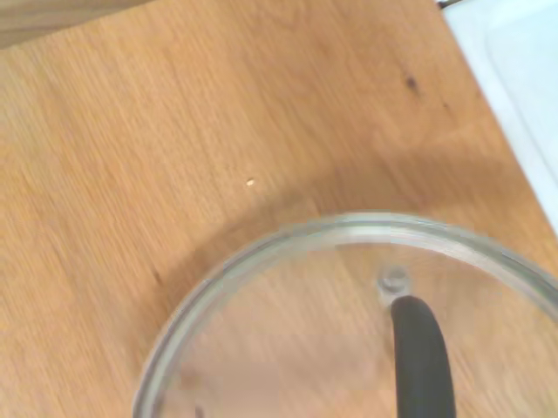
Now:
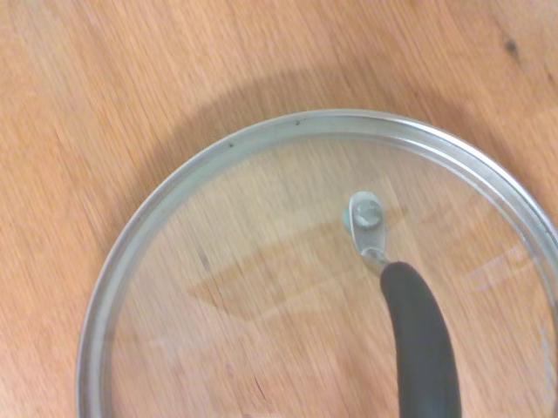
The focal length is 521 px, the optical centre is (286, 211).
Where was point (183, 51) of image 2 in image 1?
[128, 101]
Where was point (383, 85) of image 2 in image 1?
[303, 121]
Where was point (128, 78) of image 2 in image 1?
[80, 127]
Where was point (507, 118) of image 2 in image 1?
[411, 143]
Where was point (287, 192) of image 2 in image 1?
[225, 217]
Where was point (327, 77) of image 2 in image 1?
[255, 117]
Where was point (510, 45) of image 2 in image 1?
[410, 81]
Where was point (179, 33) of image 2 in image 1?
[123, 86]
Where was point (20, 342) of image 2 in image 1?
out of view
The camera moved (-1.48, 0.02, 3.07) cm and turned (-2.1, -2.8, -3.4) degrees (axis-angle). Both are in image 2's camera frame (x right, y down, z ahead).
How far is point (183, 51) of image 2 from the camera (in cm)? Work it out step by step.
In image 1: (128, 101)
Lens distortion: small
With the camera's turn undone = (128, 101) rotated by (2.1, 2.8, 3.4) degrees = (161, 74)
Disparity in y = 74 - 51 = 23 px
Pixels from centre = 74 - 211 = -137 px
Depth = (focal length * move down - pixels from centre * move ahead) / disparity = (521 * 0.02 - (-137) * 3.07) / 23 = (10.42 - (-420.59)) / 23 = 431.01 / 23 = 18.7 cm
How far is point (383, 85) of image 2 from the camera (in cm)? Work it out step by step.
In image 1: (303, 121)
Lens distortion: small
With the camera's turn undone = (303, 121) rotated by (2.1, 2.8, 3.4) degrees = (335, 103)
Disparity in x = 335 - 383 = -48 px
Pixels from centre = 335 - 286 = 49 px
Depth = (focal length * move right - pixels from centre * move ahead) / disparity = (521 * (-1.48) - 49 * 3.07) / (-48) = (-771.08 - 150.43) / (-48) = -921.51 / (-48) = 19.2 cm
